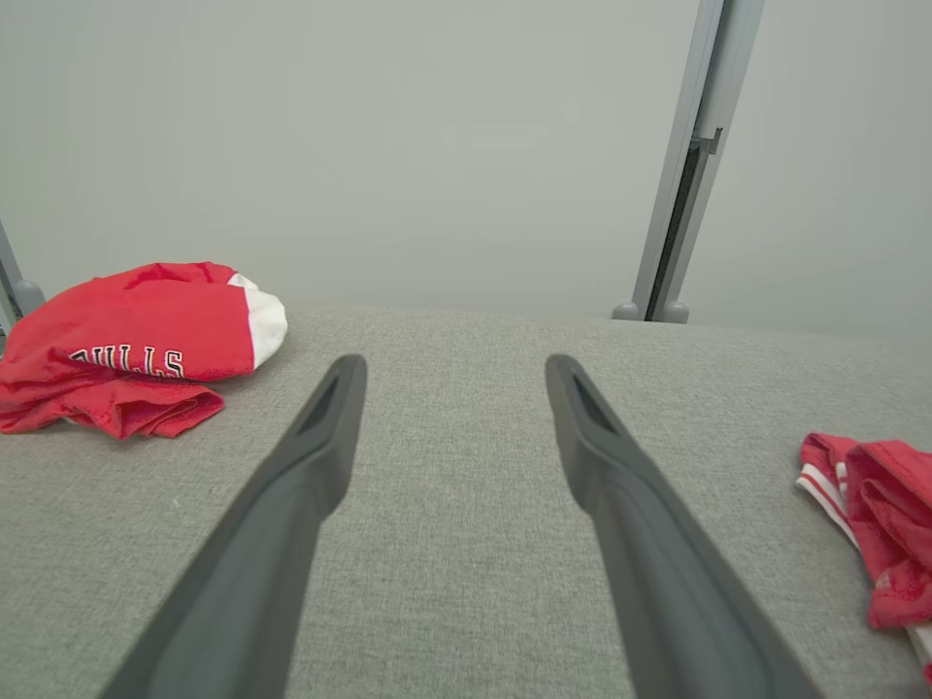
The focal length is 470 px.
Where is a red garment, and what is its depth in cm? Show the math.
Location: (163, 326)
Opposite edges: (5, 353), (277, 348)
Span in the image = sqrt((277 - 5)^2 + (353 - 348)^2) = 272 px
True span ≈ 17.4 cm
Distance from the camera = focal length * true span / span in the image = 470 * 17.4 / 272 = 30.1 cm
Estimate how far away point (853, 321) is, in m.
0.771
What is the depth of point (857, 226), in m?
0.694
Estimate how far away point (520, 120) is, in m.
0.635
